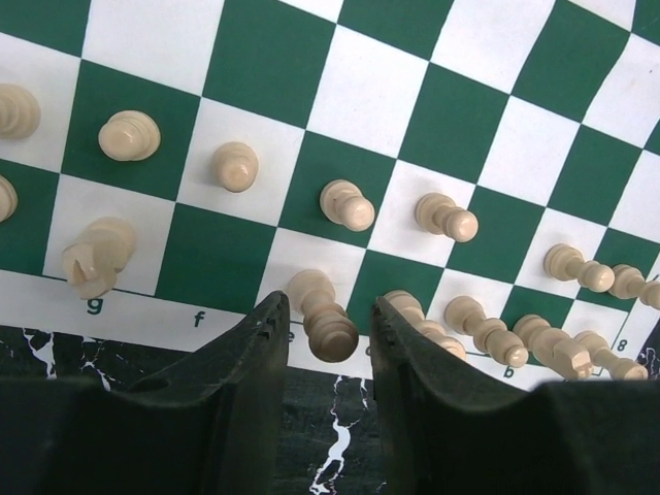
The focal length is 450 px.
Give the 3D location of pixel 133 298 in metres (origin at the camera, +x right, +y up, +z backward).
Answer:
(-0.072, -0.019, -0.163)

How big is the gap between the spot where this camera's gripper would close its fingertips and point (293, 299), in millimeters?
25

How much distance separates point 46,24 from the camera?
0.438 feet

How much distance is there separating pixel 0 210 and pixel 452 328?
0.564ft

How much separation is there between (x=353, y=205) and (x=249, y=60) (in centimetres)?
6.0

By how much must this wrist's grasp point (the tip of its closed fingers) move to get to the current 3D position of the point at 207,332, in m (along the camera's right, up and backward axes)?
(-0.047, -0.014, -0.024)

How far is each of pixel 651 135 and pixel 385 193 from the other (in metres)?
0.13

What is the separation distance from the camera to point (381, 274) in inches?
7.22

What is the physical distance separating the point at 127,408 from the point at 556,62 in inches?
7.56

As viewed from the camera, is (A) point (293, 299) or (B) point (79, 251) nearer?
(B) point (79, 251)

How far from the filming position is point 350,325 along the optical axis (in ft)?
0.44

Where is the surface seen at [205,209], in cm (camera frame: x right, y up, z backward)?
(-4.4, 1.3, -16.0)

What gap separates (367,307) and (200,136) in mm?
93

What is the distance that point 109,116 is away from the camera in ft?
0.47

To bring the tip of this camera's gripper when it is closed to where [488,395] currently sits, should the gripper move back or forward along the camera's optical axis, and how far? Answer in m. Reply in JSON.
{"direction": "back", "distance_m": 0.080}

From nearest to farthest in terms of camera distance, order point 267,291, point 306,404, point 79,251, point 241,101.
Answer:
point 79,251 < point 241,101 < point 267,291 < point 306,404

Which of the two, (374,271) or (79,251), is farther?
(374,271)

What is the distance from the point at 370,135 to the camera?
166mm

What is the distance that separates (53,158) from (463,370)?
14.0cm

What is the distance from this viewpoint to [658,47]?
0.18 meters

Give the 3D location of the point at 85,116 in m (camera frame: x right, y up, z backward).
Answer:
(-0.078, 0.042, -0.143)

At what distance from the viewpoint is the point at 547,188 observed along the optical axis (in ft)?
0.62

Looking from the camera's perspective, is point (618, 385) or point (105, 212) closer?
point (618, 385)

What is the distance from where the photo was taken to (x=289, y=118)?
0.16 m

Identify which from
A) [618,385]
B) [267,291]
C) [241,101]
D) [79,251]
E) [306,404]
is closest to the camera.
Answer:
[618,385]

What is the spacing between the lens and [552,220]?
19.5cm

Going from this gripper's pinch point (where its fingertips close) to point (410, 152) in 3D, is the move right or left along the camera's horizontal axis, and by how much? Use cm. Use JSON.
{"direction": "right", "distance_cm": 3.2}
